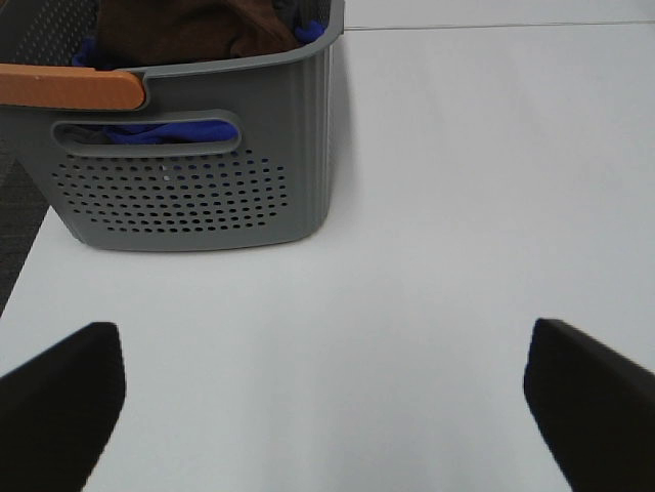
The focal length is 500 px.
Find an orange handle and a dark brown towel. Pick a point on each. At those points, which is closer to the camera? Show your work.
Orange handle: at (68, 86), depth ≈ 30.0 cm
Dark brown towel: at (195, 30), depth ≈ 48.3 cm
Compare the depths: 30.0 < 48.3
Answer: orange handle
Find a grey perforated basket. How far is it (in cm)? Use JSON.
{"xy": [195, 195], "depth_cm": 39.1}
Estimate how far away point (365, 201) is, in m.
0.488
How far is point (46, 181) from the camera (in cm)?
38.4
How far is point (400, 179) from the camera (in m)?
0.504
